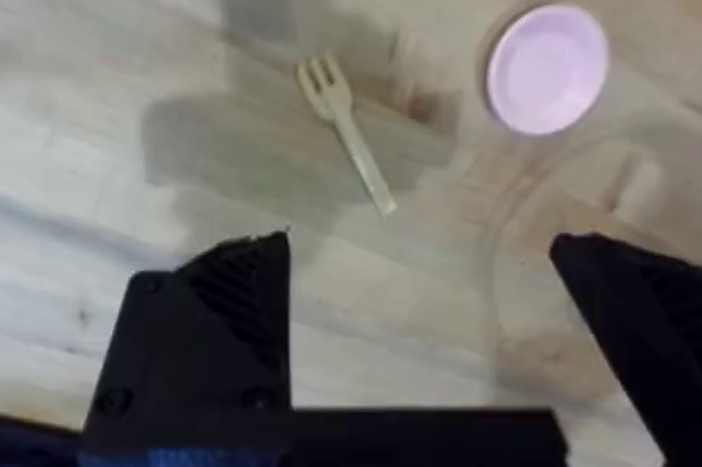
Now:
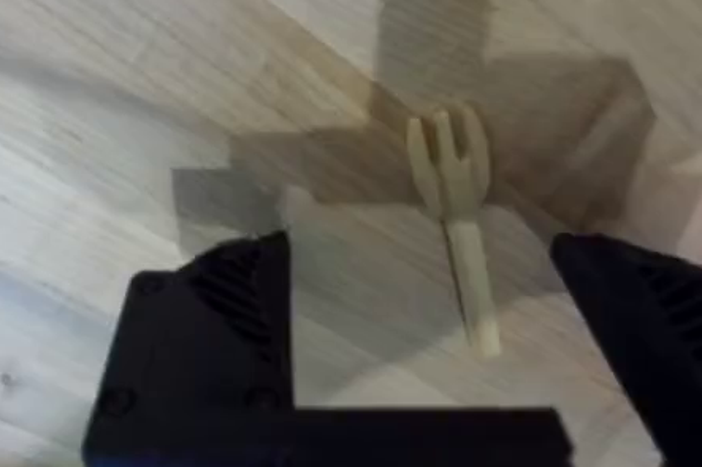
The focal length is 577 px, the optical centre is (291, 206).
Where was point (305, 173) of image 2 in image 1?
[248, 114]
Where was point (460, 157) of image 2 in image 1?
[331, 85]
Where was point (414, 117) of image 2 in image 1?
[300, 67]
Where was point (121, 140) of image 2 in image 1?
[140, 116]
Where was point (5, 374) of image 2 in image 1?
[81, 311]
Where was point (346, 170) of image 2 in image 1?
[271, 107]
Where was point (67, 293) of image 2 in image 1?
[118, 232]
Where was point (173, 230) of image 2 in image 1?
[179, 170]
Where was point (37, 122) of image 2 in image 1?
[90, 116]
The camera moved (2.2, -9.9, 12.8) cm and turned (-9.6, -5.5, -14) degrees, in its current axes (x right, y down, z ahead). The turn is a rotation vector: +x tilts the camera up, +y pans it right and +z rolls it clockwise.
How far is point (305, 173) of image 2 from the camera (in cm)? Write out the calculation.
Same point in image 1: (248, 114)
Lens distortion: small
Without the rotation = (248, 114) rotated by (9.6, 5.5, 14) degrees = (339, 11)
Shift in y = 11 - 173 = -162 px
Pixels from centre = 11 - 206 = -195 px
Depth = (focal length * move down - pixels from centre * move ahead) / shift = (577 * (-9.9) - (-195) * 12.8) / (-162) = (-5712.3 - (-2496)) / (-162) = -3216.3 / (-162) = 19.9 cm
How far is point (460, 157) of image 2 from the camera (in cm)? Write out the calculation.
Same point in image 1: (331, 85)
Lens distortion: small
Without the rotation = (331, 85) rotated by (9.6, 5.5, 14) degrees = (433, -1)
Shift in y = -1 - 157 = -158 px
Pixels from centre = -1 - 206 = -207 px
Depth = (focal length * move down - pixels from centre * move ahead) / shift = (577 * (-9.9) - (-207) * 12.8) / (-158) = (-5712.3 - (-2649.6)) / (-158) = -3062.7 / (-158) = 19.4 cm
